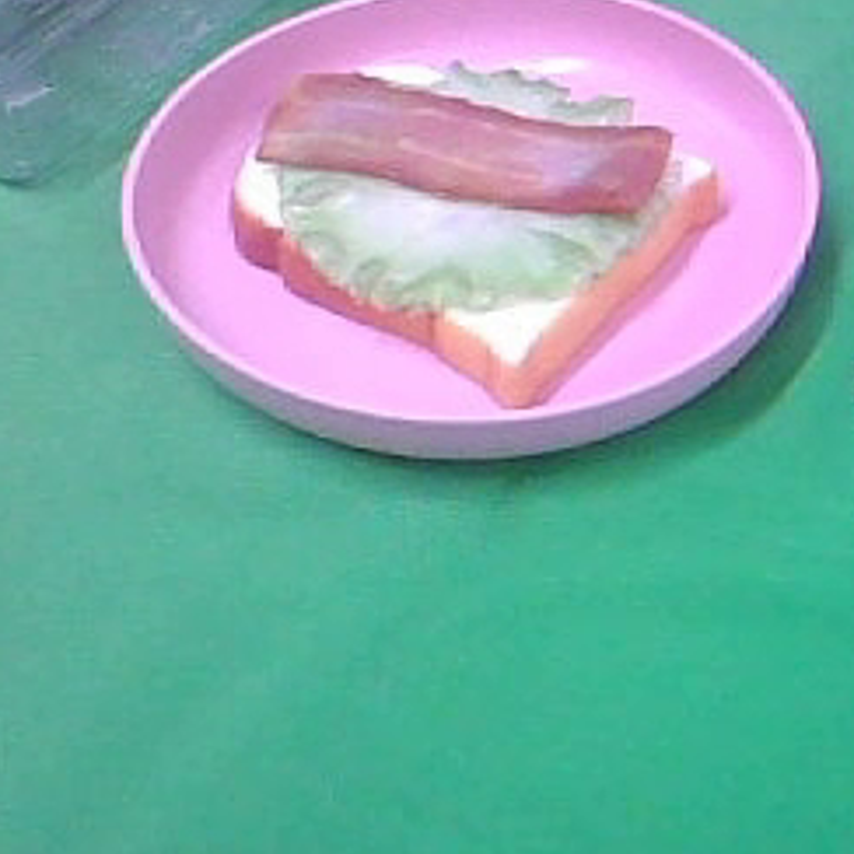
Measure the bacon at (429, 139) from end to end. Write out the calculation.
Real size ≈ 12.0 cm
Edge pixels: (275, 112), (660, 181)
Size in pixels = √((660 - 275)² + (181 - 112)²) = 391 px
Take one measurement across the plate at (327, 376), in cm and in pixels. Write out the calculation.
Real size ≈ 20.1 cm
Edge pixels: (124, 218), (813, 218)
Size in pixels = 813 - 124 = 689 px
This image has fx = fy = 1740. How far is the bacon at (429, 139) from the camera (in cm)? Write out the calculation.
Distance = focal length × real size / size in pixels = 1740 × 12.0 / 391 = 53.4 cm
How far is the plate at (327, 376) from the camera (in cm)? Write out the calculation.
Distance = focal length × real size / size in pixels = 1740 × 20.1 / 689 = 50.8 cm
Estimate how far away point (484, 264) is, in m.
0.50
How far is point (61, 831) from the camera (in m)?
0.40
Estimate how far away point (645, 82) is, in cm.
58.1
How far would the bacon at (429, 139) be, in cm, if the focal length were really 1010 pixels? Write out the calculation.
Distance = focal length × real size / size in pixels = 1010 × 12.0 / 391 = 31.0 cm
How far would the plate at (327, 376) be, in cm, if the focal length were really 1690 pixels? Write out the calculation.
Distance = focal length × real size / size in pixels = 1690 × 20.1 / 689 = 49.3 cm
